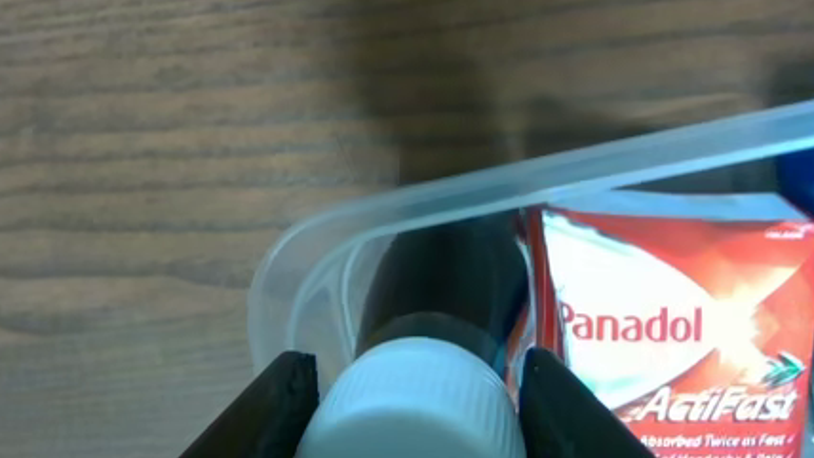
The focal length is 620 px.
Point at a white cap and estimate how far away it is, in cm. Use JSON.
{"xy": [411, 439], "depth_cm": 7.3}
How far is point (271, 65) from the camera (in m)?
0.195
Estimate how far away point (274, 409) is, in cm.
7.3
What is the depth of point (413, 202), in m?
0.195
